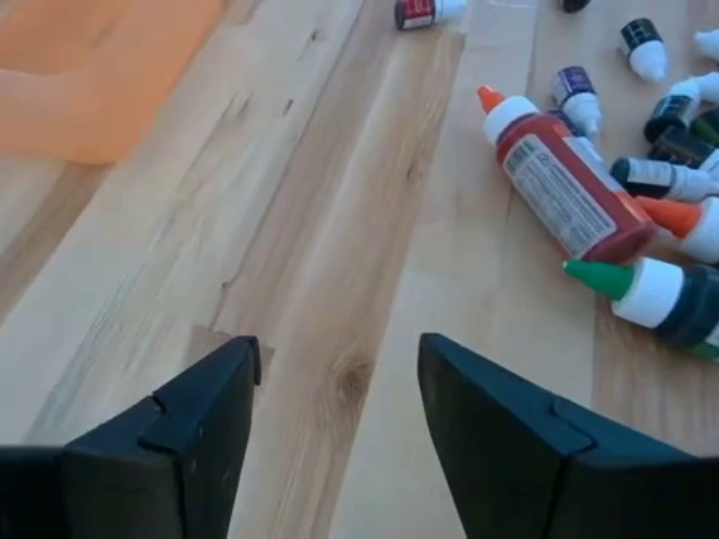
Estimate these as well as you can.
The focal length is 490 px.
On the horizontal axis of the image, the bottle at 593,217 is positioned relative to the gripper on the right.
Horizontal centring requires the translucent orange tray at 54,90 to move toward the right.
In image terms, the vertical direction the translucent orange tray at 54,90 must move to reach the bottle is down.
